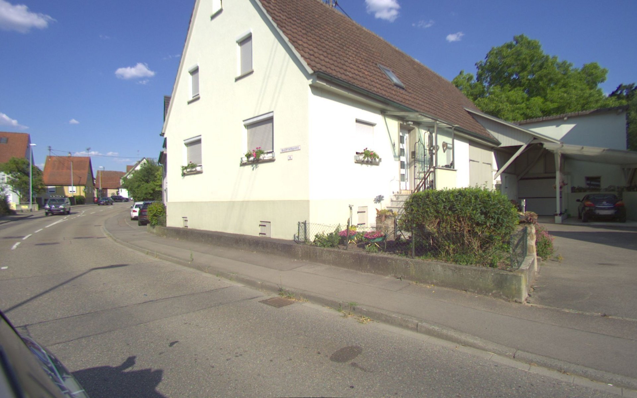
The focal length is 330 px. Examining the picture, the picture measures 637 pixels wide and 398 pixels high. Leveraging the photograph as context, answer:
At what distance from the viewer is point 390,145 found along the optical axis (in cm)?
1068

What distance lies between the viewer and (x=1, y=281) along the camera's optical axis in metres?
8.71

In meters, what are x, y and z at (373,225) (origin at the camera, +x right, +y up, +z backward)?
(1.75, -0.78, -9.76)

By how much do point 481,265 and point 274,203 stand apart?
17.4 feet

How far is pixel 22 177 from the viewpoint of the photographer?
144 feet

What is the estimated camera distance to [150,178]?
44.5 metres

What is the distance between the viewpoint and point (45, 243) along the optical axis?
62.4 feet

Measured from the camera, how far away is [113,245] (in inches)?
636

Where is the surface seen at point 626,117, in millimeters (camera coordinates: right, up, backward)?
(17388, 4316, -18365)

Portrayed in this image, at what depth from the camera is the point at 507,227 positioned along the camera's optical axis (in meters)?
5.13

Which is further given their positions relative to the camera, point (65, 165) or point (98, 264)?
point (65, 165)

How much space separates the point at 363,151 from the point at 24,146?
6262 centimetres

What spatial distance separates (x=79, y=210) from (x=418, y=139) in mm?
70703

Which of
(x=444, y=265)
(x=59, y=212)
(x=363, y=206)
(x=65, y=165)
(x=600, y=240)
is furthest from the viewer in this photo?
(x=65, y=165)

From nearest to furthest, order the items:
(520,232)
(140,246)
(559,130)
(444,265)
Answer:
(520,232), (444,265), (140,246), (559,130)

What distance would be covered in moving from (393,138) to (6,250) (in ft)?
60.5

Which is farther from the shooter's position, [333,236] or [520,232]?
[333,236]

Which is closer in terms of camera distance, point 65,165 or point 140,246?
point 140,246

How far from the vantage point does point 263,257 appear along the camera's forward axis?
8.64 m

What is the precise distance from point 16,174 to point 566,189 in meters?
59.2

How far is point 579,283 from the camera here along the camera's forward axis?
21.1 ft

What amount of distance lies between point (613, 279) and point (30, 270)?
15.4m

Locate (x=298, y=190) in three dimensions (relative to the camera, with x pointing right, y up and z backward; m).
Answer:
(-0.37, 0.17, -8.27)
